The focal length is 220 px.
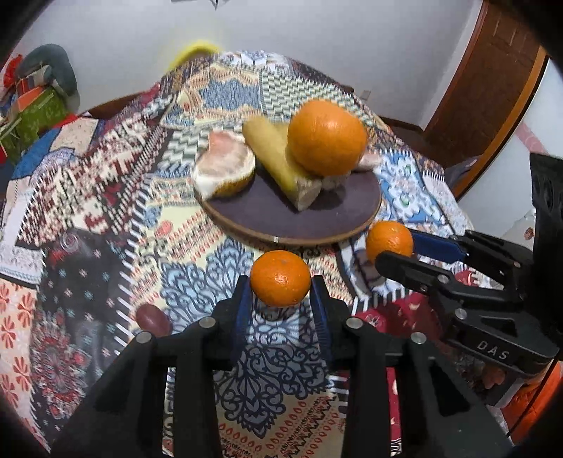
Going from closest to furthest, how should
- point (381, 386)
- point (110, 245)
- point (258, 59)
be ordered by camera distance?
point (381, 386) → point (110, 245) → point (258, 59)

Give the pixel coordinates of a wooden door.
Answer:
(493, 88)

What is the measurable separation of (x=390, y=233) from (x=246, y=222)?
0.106 meters

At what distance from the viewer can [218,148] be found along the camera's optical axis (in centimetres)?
20.1

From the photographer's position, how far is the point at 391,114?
166.7cm

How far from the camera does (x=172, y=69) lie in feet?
3.018

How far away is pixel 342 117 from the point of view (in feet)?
0.476

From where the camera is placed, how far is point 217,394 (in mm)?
99

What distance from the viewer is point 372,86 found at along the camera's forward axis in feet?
4.503

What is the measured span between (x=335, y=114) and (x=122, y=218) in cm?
19.7

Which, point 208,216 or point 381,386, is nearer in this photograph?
point 381,386

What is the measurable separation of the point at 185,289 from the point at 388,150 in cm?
32.9

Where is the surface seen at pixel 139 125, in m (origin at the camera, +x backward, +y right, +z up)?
(-0.237, -0.205, 0.146)

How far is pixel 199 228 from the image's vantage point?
6.56 inches

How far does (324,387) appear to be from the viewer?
4.30 inches

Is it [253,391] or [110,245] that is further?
[110,245]

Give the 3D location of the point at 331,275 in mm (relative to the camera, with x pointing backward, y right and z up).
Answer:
(-170, 40, -39)

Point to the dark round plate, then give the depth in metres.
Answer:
(338,231), 0.172 metres

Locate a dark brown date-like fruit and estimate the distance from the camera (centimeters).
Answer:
(152,319), 11.1 centimeters

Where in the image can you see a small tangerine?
[280,277]

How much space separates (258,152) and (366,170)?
0.411 feet
